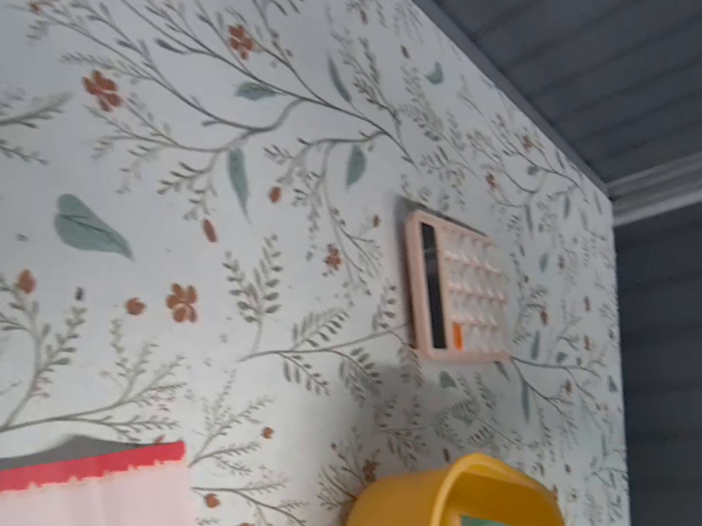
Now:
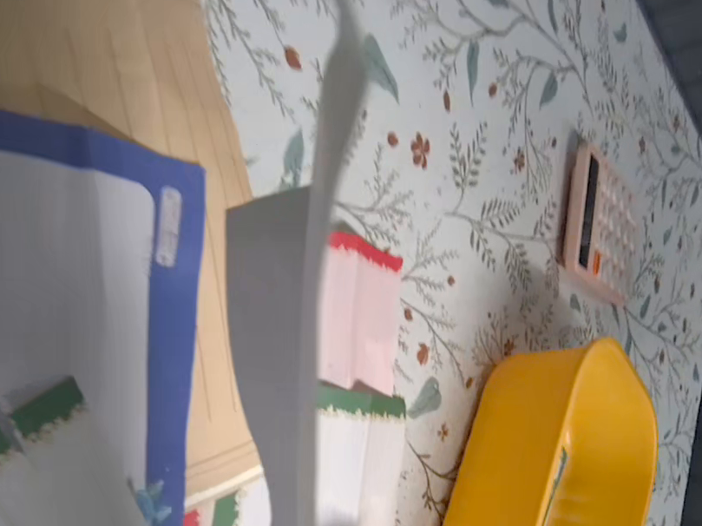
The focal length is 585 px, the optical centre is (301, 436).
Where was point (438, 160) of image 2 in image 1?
[214, 302]
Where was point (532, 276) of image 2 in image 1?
[382, 377]
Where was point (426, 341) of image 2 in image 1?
[247, 518]
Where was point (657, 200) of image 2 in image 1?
[523, 230]
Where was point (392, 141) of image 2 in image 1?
[135, 308]
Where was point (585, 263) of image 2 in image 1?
[442, 343]
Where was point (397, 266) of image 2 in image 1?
[179, 453]
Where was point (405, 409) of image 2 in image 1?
out of view
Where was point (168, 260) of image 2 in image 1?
out of view
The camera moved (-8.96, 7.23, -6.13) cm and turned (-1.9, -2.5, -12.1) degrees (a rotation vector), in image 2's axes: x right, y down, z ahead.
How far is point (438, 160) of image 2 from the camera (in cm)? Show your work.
Same point in image 1: (214, 302)
Lens distortion: small, but non-square pixels can throw off triangulation
Estimated depth ~ 32.0 cm
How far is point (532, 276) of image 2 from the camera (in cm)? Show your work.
Same point in image 1: (382, 377)
Lens distortion: small, but non-square pixels can throw off triangulation
Estimated depth ~ 40.4 cm
